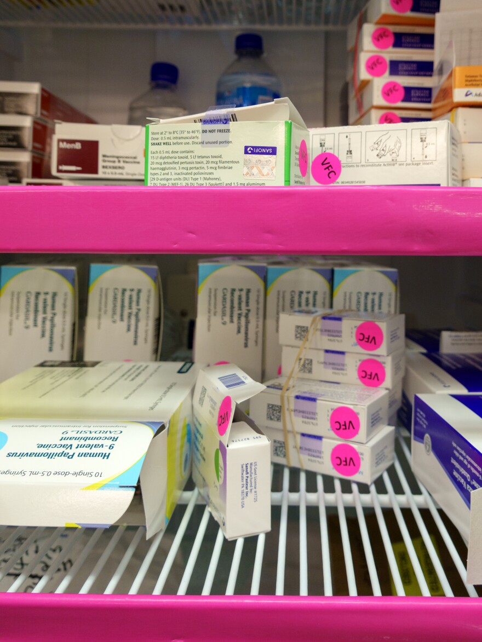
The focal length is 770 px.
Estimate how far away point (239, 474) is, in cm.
47.9
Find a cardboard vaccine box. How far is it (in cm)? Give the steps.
Position in the image: (231, 452)
Edge pixels: (216, 366), (244, 536)
Span in pixels = sqrt((244 - 216)^2 + (536 - 366)^2) = 172 px
True span ≈ 11.0 cm
Depth = focal length * true span / span in pixels = 770 * 11.0 / 172 = 49.2 cm
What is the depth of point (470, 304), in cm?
81.7
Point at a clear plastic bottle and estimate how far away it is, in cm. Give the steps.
Position in the image: (248, 76)
Edge pixels: (243, 107), (254, 33)
Span in pixels = sqrt((254 - 243)^2 + (107 - 33)^2) = 75 px
True span ≈ 7.3 cm
Depth = focal length * true span / span in pixels = 770 * 7.3 / 75 = 74.9 cm
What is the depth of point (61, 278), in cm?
67.9
